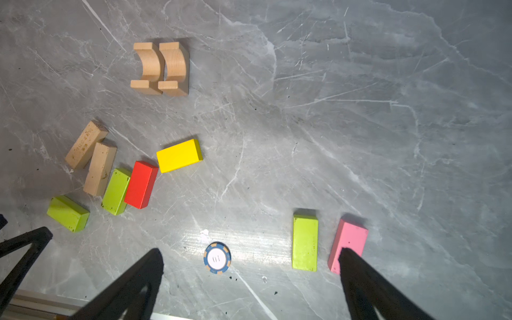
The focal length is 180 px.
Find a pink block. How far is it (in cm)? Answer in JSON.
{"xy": [350, 240], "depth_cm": 21.6}
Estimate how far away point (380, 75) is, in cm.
22.8
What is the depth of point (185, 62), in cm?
25.8
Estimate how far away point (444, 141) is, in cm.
21.5
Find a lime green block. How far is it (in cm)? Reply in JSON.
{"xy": [304, 242], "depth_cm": 22.4}
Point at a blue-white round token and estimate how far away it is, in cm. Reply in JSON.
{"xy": [217, 257], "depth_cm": 25.4}
